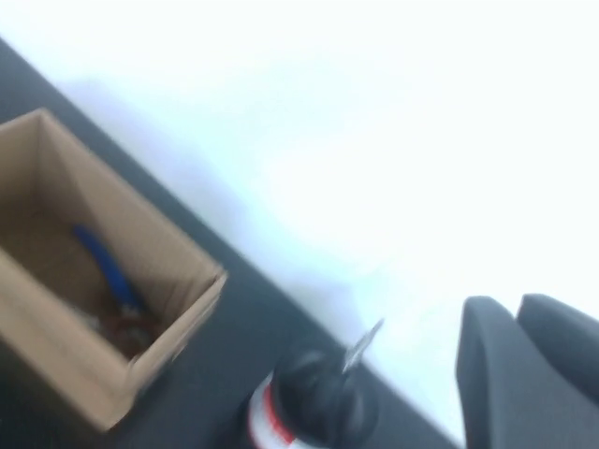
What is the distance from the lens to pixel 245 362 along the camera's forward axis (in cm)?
61.2

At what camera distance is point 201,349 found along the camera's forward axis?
0.60 m

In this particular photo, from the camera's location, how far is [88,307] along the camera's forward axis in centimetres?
58.9

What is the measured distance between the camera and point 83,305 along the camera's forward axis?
588 millimetres

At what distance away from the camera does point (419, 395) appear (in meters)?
0.65

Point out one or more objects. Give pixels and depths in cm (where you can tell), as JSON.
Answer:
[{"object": "mesh cup", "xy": [313, 406]}, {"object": "box", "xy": [93, 309], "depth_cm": 59.0}]

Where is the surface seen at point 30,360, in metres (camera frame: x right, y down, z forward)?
(-0.235, 0.117, 0.511)

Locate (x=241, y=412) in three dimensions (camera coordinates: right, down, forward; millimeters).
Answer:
(-50, 180, 560)

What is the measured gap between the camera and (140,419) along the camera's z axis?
52.9 centimetres

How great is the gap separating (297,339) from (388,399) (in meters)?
0.12

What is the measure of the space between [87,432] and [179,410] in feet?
0.28

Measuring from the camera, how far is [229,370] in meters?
0.60

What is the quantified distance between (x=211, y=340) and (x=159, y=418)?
105 millimetres

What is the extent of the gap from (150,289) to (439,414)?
35.6cm

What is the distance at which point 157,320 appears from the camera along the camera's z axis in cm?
60.3
